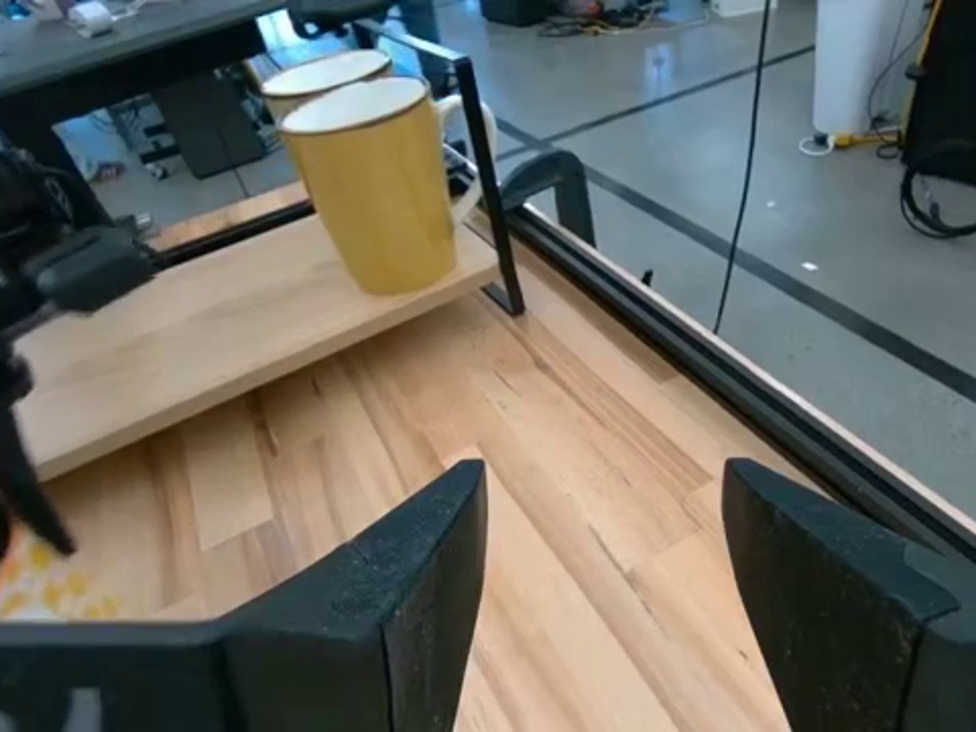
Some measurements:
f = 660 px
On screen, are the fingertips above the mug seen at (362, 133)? no
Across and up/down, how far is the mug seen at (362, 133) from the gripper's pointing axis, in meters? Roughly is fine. 0.12 to the left, 0.05 up
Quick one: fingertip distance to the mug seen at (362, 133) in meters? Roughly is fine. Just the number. 0.33
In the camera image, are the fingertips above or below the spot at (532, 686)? above
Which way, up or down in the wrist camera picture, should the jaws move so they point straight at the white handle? up
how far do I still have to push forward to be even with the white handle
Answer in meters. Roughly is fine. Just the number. 0.35
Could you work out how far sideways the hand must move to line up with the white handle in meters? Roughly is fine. 0.08 to the left
